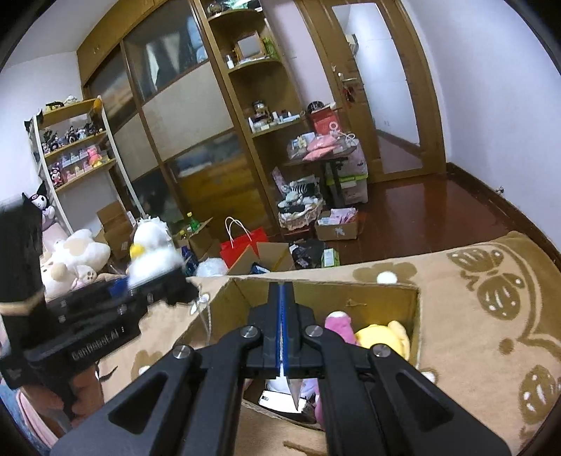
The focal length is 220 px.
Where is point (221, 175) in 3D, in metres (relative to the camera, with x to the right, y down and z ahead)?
(-0.398, -0.398, 1.422)

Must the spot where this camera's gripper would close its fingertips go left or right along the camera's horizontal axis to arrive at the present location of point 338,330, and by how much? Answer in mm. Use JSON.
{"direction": "right", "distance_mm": 51}

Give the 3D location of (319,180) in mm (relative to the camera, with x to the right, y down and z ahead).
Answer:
(282, -371, 1467)

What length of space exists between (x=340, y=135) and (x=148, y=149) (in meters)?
1.35

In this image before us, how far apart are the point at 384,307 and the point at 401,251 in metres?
0.95

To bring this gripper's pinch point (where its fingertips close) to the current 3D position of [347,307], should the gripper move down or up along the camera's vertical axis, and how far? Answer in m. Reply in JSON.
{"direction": "down", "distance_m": 0.047}

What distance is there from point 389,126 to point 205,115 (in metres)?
1.43

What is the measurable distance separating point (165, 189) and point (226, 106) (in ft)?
2.94

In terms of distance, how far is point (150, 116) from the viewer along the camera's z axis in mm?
1173

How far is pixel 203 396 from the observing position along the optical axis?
0.150 feet

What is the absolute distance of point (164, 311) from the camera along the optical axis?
45.1 centimetres

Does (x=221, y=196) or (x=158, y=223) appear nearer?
(x=158, y=223)

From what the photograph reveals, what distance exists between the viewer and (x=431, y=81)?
1111mm

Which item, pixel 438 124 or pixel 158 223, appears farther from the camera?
pixel 438 124

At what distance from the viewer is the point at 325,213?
1.28m

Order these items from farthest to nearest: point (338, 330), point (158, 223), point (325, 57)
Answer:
point (325, 57) → point (158, 223) → point (338, 330)

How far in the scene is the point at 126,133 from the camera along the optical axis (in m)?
1.27

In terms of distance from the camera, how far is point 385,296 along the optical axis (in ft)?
0.63

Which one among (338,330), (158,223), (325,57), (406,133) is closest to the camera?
(338,330)

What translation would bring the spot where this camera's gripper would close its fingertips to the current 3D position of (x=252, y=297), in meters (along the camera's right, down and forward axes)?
(-0.040, 0.056, 0.173)

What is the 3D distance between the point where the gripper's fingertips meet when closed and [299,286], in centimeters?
11.8

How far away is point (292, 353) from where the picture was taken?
0.230 ft

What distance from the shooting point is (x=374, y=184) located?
5.807ft

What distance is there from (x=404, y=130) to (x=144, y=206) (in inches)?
93.94

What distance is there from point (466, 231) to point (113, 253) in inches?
82.88

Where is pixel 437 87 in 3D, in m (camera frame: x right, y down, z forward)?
(1.317, -1.216, 1.125)

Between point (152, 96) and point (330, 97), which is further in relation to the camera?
point (330, 97)
